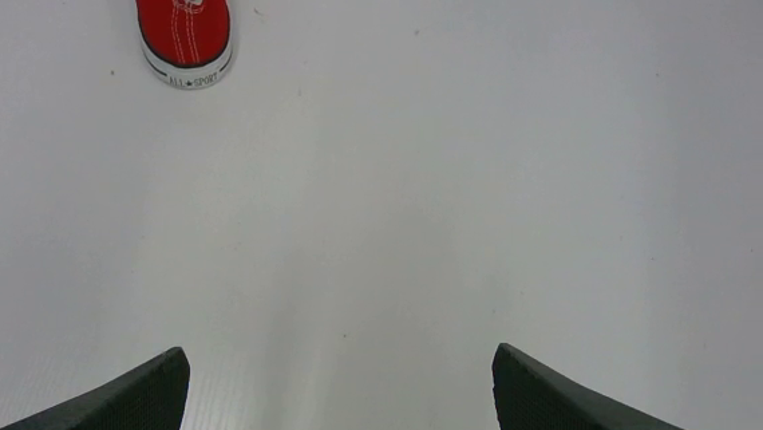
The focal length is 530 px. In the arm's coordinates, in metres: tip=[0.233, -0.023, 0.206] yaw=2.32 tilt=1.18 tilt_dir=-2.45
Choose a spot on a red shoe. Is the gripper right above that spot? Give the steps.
Red shoe: at (184, 22)
Spot straight below the gripper: (298, 411)
Offset right in the picture ≈ -0.081 m
Offset up in the picture ≈ 0.240 m
Picture right, in the arm's axes = (cos(yaw), sin(yaw)) = (cos(2.32), sin(2.32)) = (-0.681, 0.732)
Picture up, in the arm's axes = (-sin(yaw), cos(yaw)) = (-0.732, -0.681)
Move = offset right × picture right + offset up × picture up = -0.081 × (-0.681, 0.732) + 0.240 × (-0.732, -0.681) = (-0.121, -0.223) m
Goal = tip + move = (0.233, -0.023) + (-0.121, -0.223) = (0.112, -0.246) m
Length of the move = √((-0.121)² + (-0.223)²) = 0.254 m
Lined up (within 0.02 m)? 0.254 ≥ 0.02, so no
